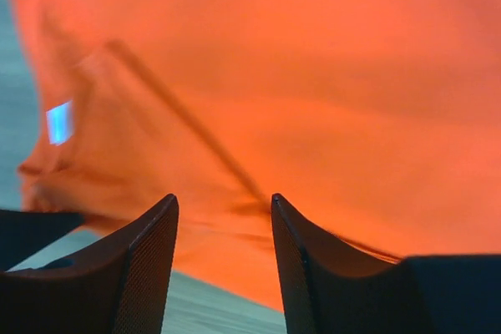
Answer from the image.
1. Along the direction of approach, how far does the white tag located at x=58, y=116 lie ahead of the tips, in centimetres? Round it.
About 10 centimetres
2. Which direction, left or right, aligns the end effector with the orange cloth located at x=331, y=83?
Right
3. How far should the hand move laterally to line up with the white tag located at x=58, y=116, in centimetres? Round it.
13 centimetres to the left
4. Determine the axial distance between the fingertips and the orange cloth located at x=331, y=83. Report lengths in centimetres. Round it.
About 8 centimetres
